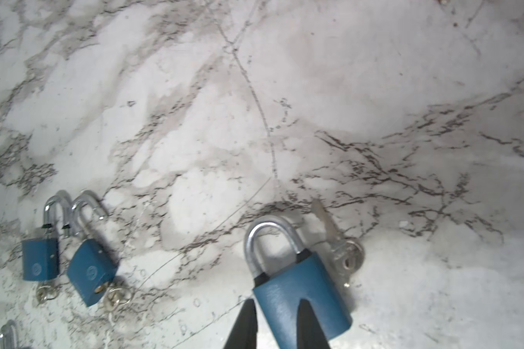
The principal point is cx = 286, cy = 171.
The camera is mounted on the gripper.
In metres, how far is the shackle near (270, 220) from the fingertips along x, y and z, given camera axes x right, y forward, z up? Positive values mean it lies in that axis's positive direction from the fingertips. -0.004, 0.057, 0.021
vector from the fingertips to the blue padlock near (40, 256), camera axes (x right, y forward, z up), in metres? -0.213, 0.139, -0.025
